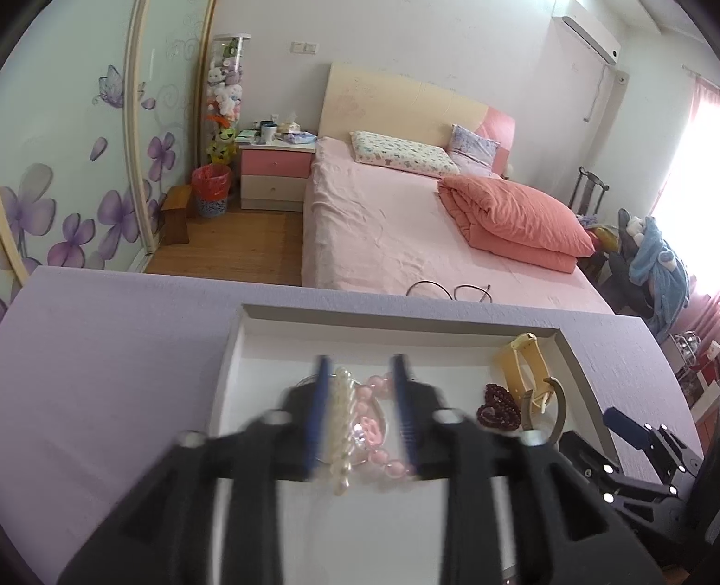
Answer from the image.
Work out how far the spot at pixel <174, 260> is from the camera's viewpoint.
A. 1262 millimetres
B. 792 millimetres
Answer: A
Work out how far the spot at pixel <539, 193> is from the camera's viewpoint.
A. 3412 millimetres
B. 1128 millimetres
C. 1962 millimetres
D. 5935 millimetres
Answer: B
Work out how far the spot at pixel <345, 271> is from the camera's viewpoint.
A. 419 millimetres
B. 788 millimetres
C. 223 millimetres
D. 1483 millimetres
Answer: B
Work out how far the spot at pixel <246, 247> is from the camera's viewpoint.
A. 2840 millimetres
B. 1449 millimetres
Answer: B
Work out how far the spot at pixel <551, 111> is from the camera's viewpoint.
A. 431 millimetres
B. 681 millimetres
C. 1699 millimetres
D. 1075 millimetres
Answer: C
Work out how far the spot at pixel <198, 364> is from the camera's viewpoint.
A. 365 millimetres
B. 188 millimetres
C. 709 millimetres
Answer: B
